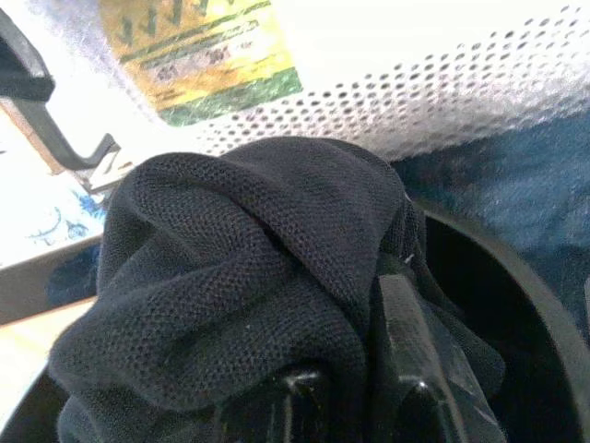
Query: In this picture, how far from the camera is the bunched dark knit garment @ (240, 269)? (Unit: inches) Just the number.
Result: 2.4
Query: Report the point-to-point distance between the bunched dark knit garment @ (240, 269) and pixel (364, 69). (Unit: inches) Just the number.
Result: 6.6
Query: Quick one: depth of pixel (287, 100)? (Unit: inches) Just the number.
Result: 8.4
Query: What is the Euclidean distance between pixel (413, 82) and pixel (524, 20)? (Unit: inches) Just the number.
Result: 2.2
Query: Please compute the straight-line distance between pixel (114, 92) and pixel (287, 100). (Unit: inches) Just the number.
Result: 3.8
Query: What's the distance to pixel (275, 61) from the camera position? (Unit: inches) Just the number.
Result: 7.7
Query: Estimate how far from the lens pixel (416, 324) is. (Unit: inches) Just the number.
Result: 2.5
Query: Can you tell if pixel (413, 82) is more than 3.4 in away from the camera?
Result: yes
